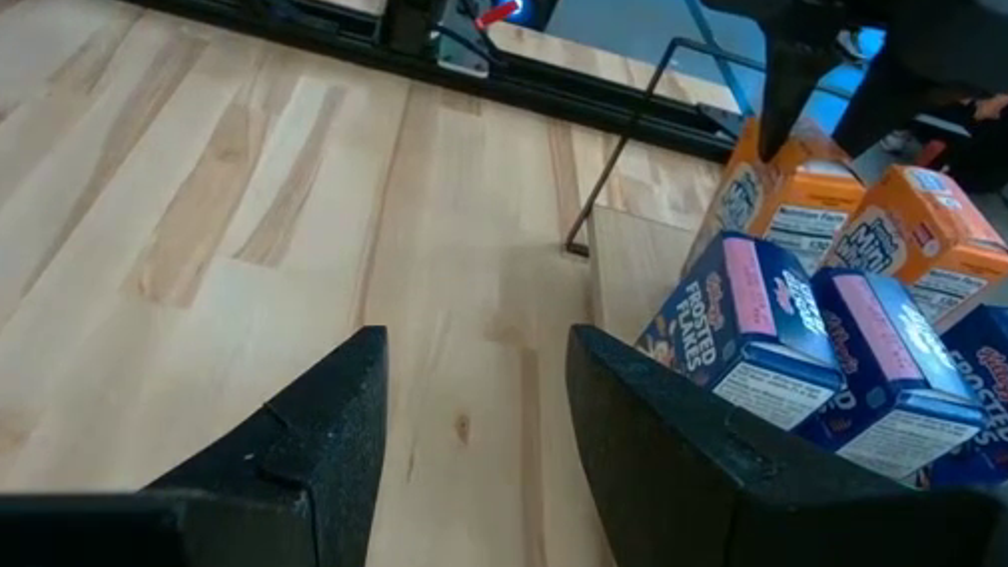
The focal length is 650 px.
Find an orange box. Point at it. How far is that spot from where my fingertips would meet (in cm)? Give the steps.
Where the fingertips would meet: pixel (495, 361), depth ≈ 10.9 cm
Orange box: pixel (787, 200), depth ≈ 32.1 cm
Forward = object depth - fingertip depth = 32.1 - 10.9 = 21.2 cm
Right of the fingertips ≈ 16.6 cm
Down from the fingertips ≈ -4.3 cm
Distance = sqrt(forward^2 + right^2 + down^2) = sqrt(21.2^2 + 16.6^2 + (-4.3)^2) = 27.3 cm
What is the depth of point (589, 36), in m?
2.680
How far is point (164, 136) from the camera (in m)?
0.490
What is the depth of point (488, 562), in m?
0.323
